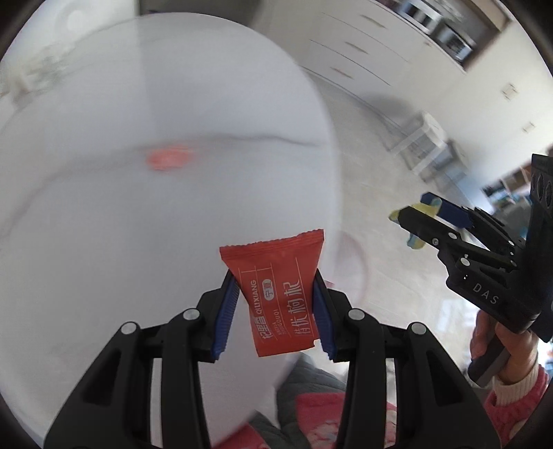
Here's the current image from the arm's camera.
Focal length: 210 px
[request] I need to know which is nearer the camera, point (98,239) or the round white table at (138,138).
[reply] point (98,239)
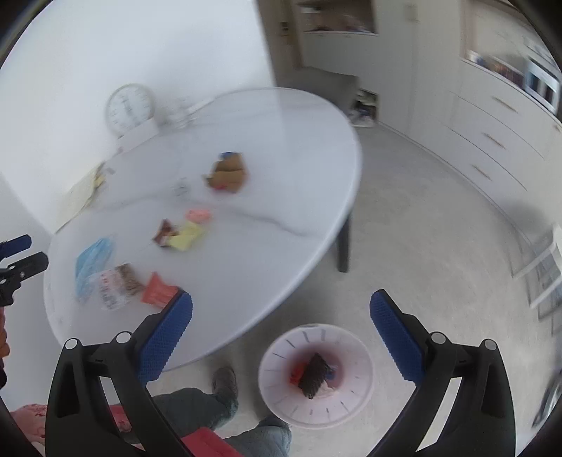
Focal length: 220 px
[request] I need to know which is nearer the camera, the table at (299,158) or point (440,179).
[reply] the table at (299,158)
